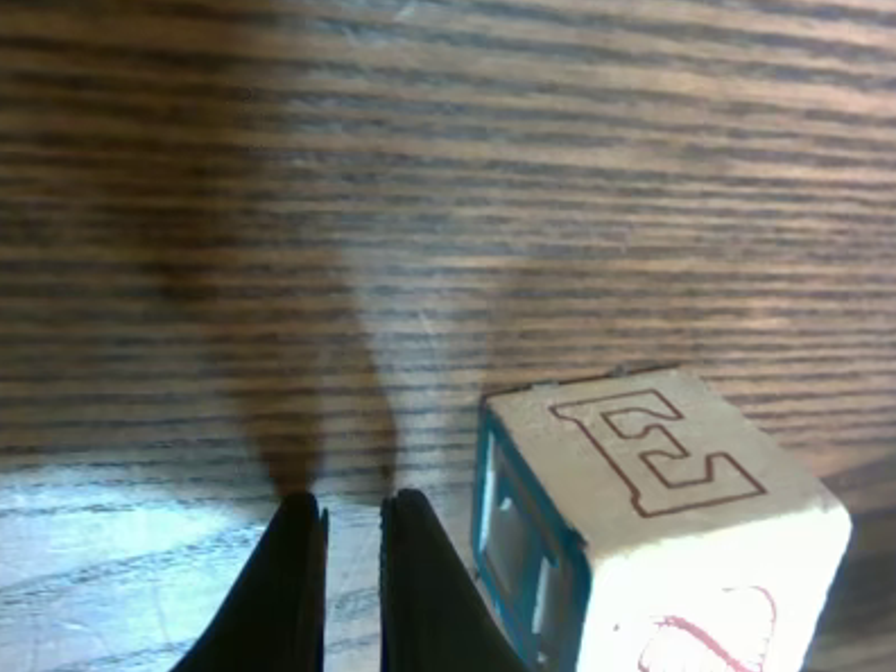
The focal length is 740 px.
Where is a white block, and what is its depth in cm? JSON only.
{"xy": [661, 532], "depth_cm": 7.5}
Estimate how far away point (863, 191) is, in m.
0.097
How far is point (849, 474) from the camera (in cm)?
12.3
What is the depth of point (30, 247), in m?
0.077
